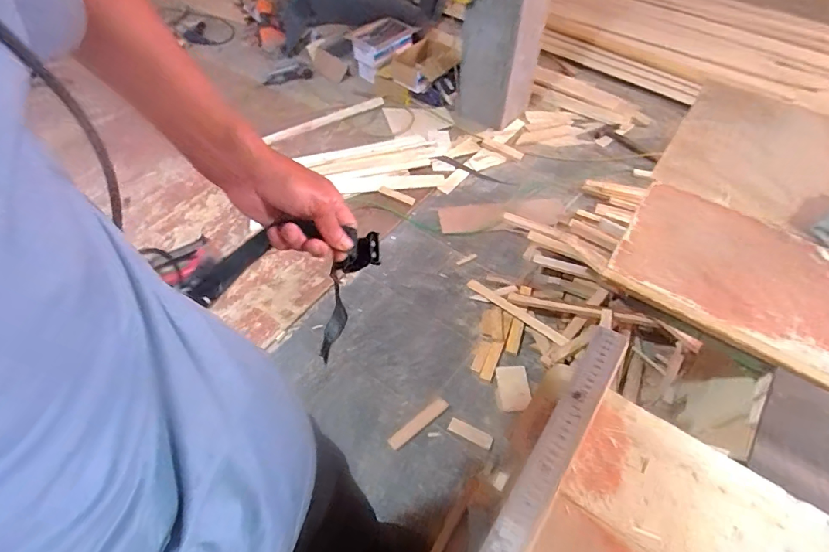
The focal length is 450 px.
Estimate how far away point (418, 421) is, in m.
1.359
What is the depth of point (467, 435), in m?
1.324
